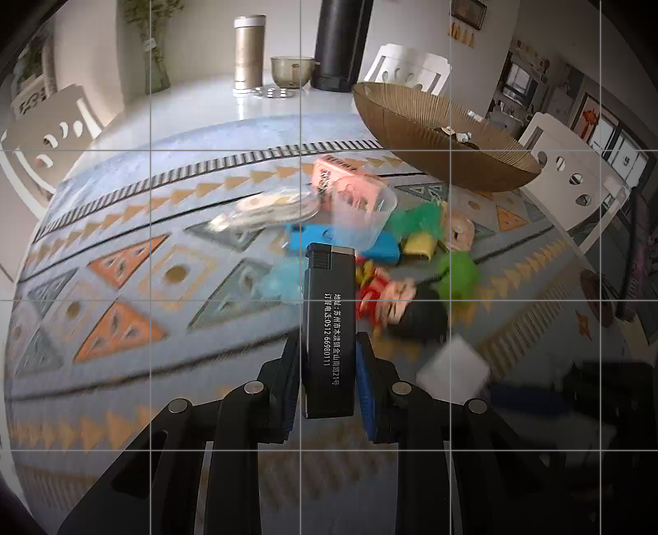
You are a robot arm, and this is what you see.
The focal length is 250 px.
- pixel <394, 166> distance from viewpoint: 0.27 m
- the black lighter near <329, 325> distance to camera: 0.11 m
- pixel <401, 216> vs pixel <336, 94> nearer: pixel <401, 216>
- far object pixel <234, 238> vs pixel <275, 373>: pixel <234, 238>
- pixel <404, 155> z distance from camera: 0.23 m
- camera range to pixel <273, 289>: 0.15 m
